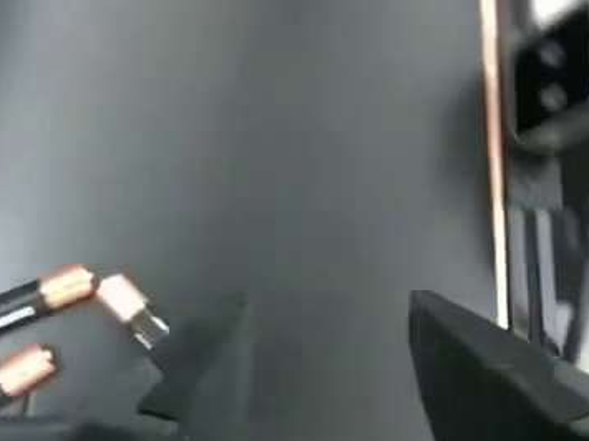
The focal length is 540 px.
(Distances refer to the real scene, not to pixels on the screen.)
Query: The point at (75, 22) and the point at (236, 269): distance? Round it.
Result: Approximately 4 in.
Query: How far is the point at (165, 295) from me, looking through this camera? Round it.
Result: 7 in.
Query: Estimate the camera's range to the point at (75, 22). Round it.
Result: 7 in from the camera.
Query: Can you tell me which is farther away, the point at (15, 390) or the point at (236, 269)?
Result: I'd go with the point at (236, 269).
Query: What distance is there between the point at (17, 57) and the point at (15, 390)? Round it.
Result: approx 4 in
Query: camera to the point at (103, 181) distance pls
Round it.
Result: Maybe 7 in.
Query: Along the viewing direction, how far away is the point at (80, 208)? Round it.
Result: 7 in or so.
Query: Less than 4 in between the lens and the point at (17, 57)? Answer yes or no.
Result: no
